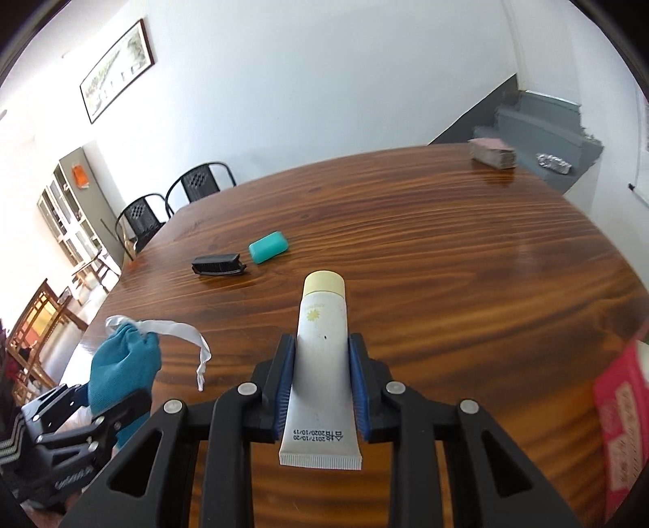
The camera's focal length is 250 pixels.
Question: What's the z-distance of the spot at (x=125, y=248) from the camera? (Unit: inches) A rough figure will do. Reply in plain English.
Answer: Depth: 77 in.

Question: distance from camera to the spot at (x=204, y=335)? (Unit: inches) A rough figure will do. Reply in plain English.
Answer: 10 in, roughly.

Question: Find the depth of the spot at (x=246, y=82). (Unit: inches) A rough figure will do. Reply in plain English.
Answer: Around 52 in.

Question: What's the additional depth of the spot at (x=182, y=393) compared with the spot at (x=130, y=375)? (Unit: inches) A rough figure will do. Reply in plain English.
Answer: Looks like 3 in.

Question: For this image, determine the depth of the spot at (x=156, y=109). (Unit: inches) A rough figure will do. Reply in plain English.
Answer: I'd estimate 56 in.

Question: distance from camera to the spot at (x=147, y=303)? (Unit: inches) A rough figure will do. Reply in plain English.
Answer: The camera is 14 in from the spot at (x=147, y=303).

